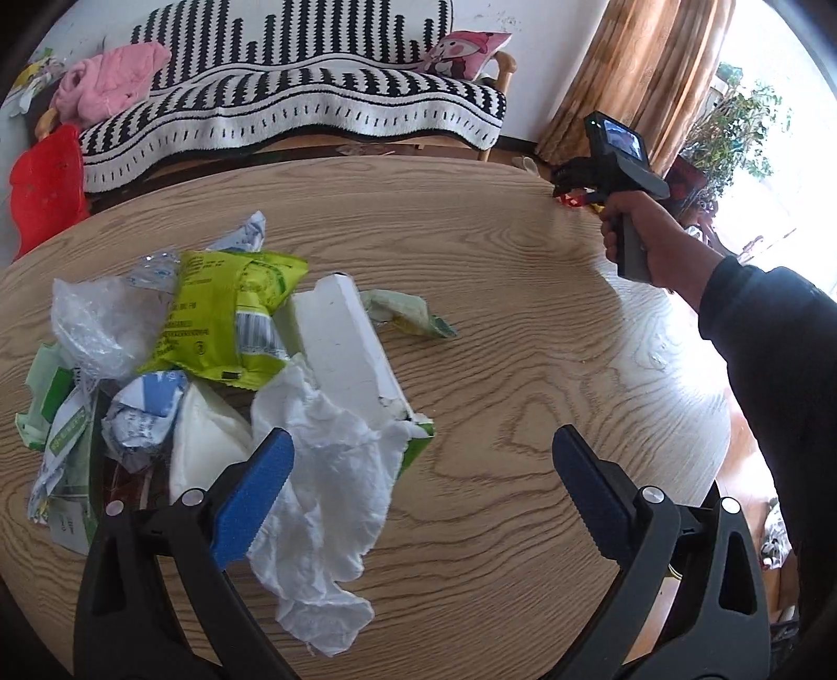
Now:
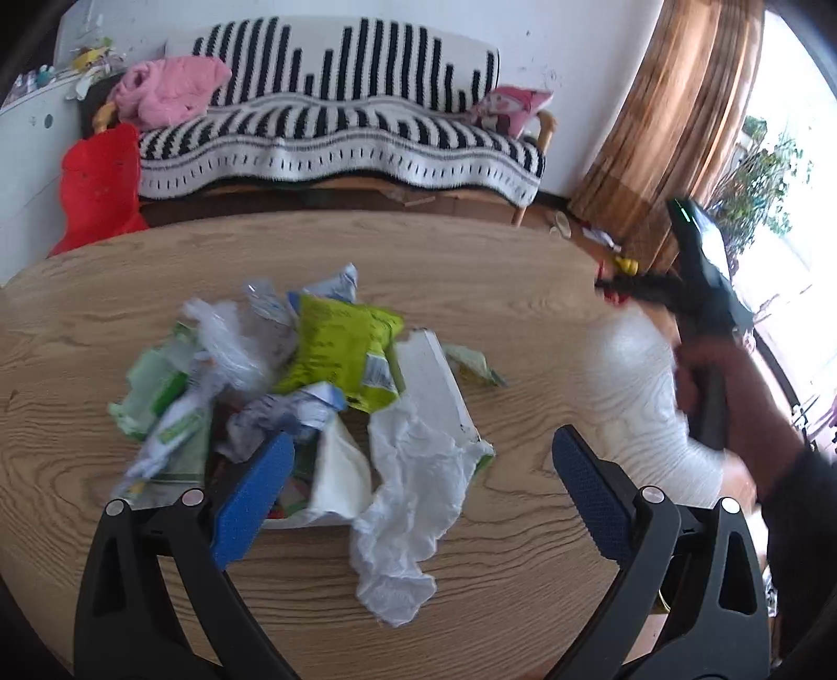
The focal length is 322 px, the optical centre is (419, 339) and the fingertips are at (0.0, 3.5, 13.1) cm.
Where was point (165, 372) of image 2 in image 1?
[53, 370]
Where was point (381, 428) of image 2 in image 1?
[264, 411]
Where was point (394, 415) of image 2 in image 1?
[282, 391]
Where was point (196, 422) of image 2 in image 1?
[83, 424]
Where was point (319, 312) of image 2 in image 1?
[191, 267]
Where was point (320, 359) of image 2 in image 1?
[183, 326]
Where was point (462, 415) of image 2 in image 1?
[383, 382]
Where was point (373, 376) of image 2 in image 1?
[249, 340]
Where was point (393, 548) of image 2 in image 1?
[303, 569]
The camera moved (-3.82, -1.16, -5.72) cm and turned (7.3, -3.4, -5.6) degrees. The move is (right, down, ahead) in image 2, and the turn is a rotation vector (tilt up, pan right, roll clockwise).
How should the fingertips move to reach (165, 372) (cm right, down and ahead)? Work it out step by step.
In image 1: (53, 370)
Lens distortion: too large to triangulate
Depth ≈ 15.3 cm
Right of the camera ≈ -15.7 cm
Down from the camera ≈ 2.0 cm
Offset = (right, down, depth) - fingertips = (-15.7, 2.0, 15.3) - (0.0, 3.5, 13.1) = (-15.7, -1.5, 2.2) cm
Would the fingertips close on that exact spot? no
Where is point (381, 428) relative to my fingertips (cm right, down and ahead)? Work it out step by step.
In image 1: (264, 411)
Lens distortion: too large to triangulate
Depth ≈ 17.6 cm
Right of the camera = (x - centre x) × depth / focal length = (381 - 419) × 17.6 / 322 = -2.1 cm
Down from the camera = (y - centre y) × depth / focal length = (428 - 339) × 17.6 / 322 = 4.9 cm
Offset = (right, down, depth) - fingertips = (-2.1, 4.9, 17.6) - (0.0, 3.5, 13.1) = (-2.1, 1.4, 4.5) cm
Would the fingertips close on that exact spot? no
